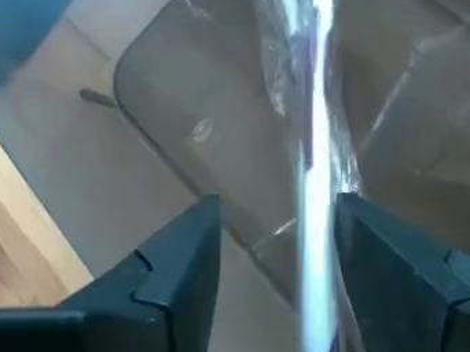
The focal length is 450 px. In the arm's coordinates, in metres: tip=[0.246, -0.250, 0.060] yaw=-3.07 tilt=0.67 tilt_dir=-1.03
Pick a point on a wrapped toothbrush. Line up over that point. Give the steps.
Wrapped toothbrush: pixel (305, 158)
Going straight down, the gripper lands at: (313, 222)
Error right in the picture ≈ -0.003 m
Error up in the picture ≈ 0.021 m
Picture right, in the arm's axes = (cos(yaw), sin(yaw)) = (cos(-3.07), sin(-3.07)) = (-0.997, -0.072)
Picture up, in the arm's axes = (-sin(yaw), cos(yaw)) = (0.072, -0.997)
Move = error right × picture right + error up × picture up = -0.003 × (-0.997, -0.072) + 0.021 × (0.072, -0.997) = (0.005, -0.021) m
Goal = tip + move = (0.246, -0.250) + (0.005, -0.021) = (0.251, -0.271) m
Length of the move = √(0.005² + (-0.021)²) = 0.022 m
Lined up before moving (within 0.02 m)? 0.022 ≥ 0.02, so no
